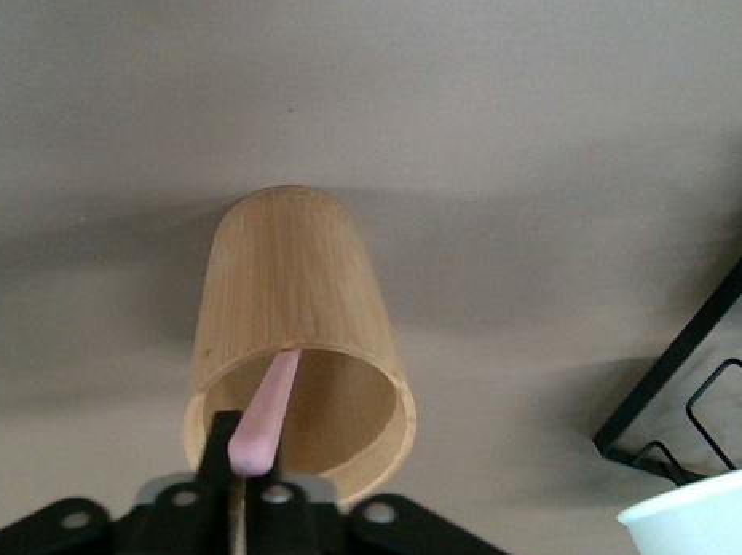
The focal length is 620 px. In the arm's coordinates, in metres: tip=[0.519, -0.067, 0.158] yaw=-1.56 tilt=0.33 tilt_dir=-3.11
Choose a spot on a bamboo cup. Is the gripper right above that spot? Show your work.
Bamboo cup: at (291, 283)
Where the gripper would land: (255, 323)
Offset right in the picture: about 0.013 m
Offset up in the picture: about 0.003 m
Picture right, in the arm's axes = (cos(yaw), sin(yaw)) = (cos(-1.56), sin(-1.56)) = (0.011, -1.000)
Picture up, in the arm's axes = (-sin(yaw), cos(yaw)) = (1.000, 0.011)
Move = offset right * picture right + offset up * picture up = 0.013 * (0.011, -1.000) + 0.003 * (1.000, 0.011) = (0.003, -0.013) m
Goal = tip + move = (0.519, -0.067) + (0.003, -0.013) = (0.522, -0.080) m
Distance to move = sqrt(0.003^2 + (-0.013)^2) = 0.013 m
Lined up (within 0.02 m)? 0.013 < 0.02, so yes
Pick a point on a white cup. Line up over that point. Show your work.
White cup: at (717, 538)
Where the gripper would land: (255, 323)
Offset right in the picture: about 0.200 m
Offset up in the picture: about -0.119 m
Picture right, in the arm's axes = (cos(yaw), sin(yaw)) = (cos(-1.56), sin(-1.56)) = (0.011, -1.000)
Picture up, in the arm's axes = (-sin(yaw), cos(yaw)) = (1.000, 0.011)
Move = offset right * picture right + offset up * picture up = 0.200 * (0.011, -1.000) + (-0.119) * (1.000, 0.011) = (-0.117, -0.201) m
Goal = tip + move = (0.519, -0.067) + (-0.117, -0.201) = (0.402, -0.268) m
Distance to move = sqrt((-0.117)^2 + (-0.201)^2) = 0.233 m
Lined up to begin with (within 0.02 m)? 0.233 >= 0.02, so no
